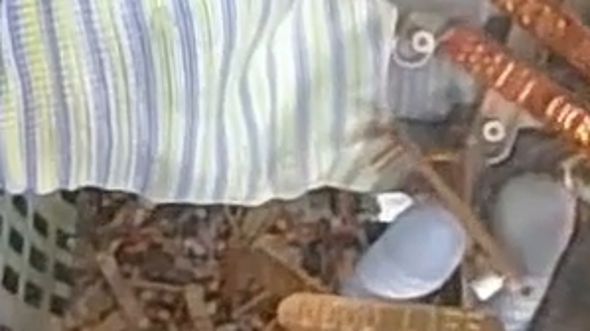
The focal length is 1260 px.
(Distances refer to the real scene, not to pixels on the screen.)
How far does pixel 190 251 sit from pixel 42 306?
10.1cm

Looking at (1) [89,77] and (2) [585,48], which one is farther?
(2) [585,48]

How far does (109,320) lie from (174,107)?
18.08 inches

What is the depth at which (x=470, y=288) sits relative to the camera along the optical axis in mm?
326

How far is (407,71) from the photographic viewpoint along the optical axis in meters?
0.332

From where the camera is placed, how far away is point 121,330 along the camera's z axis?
74.1 centimetres

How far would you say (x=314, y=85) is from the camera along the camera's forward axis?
326 mm

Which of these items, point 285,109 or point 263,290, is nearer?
point 285,109

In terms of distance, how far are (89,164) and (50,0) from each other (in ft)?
0.149

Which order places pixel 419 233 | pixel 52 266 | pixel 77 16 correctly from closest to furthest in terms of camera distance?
pixel 77 16, pixel 419 233, pixel 52 266

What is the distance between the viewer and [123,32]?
11.27 inches

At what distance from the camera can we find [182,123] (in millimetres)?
303

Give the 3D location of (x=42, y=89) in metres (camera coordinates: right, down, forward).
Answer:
(-0.060, -0.018, 0.295)

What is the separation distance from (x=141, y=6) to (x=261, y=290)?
0.490 m

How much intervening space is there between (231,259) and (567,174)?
17.83 inches

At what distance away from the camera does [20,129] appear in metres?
0.302

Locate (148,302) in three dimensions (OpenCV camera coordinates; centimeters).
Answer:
(-8.7, 8.1, 74.9)

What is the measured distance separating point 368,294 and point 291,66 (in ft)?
0.205

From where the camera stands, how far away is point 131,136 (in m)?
0.305

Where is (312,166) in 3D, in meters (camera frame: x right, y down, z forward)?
(0.005, 0.000, 0.333)

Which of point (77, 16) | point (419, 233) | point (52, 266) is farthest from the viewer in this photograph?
point (52, 266)

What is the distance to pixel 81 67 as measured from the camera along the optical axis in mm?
291

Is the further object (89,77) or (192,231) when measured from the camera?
(192,231)
